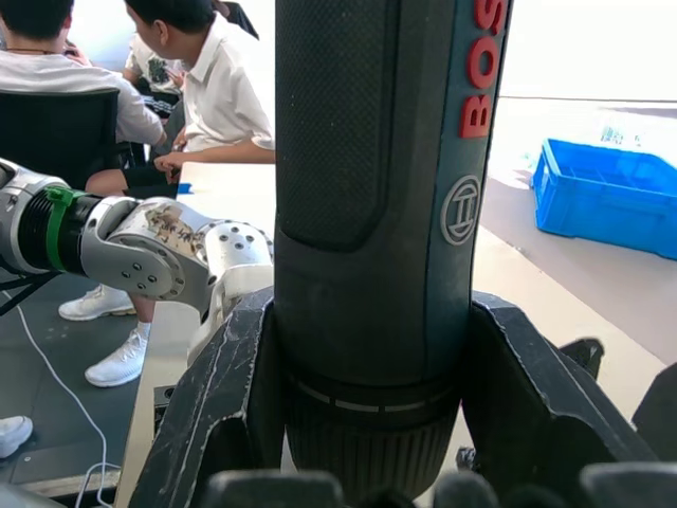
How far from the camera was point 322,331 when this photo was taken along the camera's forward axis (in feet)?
0.226

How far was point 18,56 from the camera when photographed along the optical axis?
3.147 ft

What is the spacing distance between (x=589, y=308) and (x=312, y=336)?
39.3 centimetres

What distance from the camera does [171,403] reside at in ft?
0.199

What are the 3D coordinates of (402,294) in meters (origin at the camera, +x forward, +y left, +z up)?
(0.063, -0.010, -0.007)

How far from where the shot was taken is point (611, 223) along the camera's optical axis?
0.523 metres

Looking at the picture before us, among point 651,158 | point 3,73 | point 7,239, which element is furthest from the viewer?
point 3,73

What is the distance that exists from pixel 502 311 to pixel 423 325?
0.058 feet

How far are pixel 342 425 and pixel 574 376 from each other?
39mm

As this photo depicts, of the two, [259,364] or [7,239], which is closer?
[259,364]

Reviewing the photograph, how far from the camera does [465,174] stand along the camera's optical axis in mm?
61

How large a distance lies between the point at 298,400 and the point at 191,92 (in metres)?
1.159

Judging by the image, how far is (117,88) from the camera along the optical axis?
3.471 ft

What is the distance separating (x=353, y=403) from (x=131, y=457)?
0.206 m

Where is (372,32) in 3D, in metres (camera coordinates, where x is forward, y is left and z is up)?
(0.053, -0.004, 0.028)

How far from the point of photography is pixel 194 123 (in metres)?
1.087

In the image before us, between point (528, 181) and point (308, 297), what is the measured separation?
2.564ft

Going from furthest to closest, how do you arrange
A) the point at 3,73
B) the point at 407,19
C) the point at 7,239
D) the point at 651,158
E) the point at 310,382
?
the point at 3,73, the point at 651,158, the point at 7,239, the point at 310,382, the point at 407,19

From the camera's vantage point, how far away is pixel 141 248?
0.248 m

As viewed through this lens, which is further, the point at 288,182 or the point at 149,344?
the point at 149,344

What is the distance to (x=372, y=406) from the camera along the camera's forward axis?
70mm

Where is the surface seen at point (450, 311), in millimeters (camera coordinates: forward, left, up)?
(68, -18, -10)

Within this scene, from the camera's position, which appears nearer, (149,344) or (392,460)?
(392,460)
